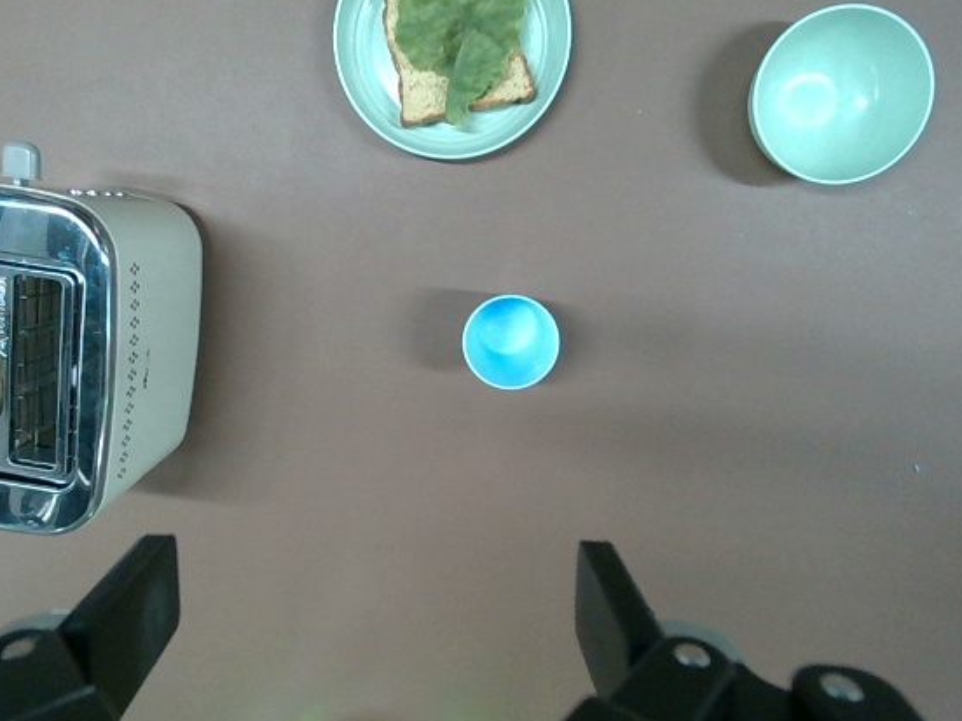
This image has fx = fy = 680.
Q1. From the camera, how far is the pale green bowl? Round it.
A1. Approx. 56 cm.

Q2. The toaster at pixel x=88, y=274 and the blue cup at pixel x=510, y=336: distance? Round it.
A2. Approx. 35 cm.

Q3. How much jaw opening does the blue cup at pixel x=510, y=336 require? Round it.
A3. Approx. 9 cm.

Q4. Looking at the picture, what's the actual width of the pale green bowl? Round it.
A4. Approx. 13 cm.

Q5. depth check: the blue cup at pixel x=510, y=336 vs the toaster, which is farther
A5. The blue cup.

